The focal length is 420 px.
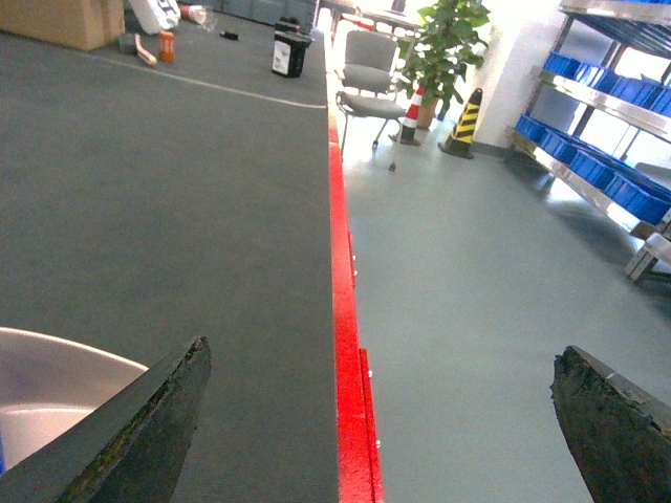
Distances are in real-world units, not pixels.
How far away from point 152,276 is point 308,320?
7.87 inches

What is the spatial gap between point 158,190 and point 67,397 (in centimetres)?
51.5

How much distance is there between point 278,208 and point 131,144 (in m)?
0.331

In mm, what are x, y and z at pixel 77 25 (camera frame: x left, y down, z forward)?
(765, -680, 1212)

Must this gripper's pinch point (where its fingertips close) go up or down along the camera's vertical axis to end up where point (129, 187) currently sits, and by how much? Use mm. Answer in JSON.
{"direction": "up", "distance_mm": 142}

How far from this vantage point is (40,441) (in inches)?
9.04

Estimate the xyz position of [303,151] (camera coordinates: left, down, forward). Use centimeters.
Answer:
(9.0, -25.6, 98.8)

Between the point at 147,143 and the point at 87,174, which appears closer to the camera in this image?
the point at 87,174

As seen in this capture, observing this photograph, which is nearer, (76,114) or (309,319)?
(309,319)

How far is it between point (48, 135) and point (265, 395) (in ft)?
2.231

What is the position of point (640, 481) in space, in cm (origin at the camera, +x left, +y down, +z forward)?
(-5.1, 3.8, 7.2)

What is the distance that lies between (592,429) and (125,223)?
630mm

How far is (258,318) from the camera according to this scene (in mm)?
499

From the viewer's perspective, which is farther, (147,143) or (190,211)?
(147,143)

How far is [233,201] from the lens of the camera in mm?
721

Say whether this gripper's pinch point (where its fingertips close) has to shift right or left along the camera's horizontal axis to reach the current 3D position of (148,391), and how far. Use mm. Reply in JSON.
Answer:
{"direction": "left", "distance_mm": 45}

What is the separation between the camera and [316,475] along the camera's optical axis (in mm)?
351

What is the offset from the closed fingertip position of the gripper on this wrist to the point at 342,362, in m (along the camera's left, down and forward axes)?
(0.009, 0.091, 0.370)

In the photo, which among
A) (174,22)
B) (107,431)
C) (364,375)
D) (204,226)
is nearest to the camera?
(107,431)

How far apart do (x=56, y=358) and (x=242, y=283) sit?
12.25 inches

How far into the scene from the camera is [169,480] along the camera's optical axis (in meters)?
0.081

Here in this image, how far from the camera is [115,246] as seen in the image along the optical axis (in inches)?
21.60

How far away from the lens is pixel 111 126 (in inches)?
33.83

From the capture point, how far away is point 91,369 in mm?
243

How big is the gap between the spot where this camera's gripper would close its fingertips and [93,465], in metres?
0.061

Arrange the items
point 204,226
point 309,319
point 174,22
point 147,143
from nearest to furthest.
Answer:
point 309,319, point 204,226, point 147,143, point 174,22

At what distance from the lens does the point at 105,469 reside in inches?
2.42
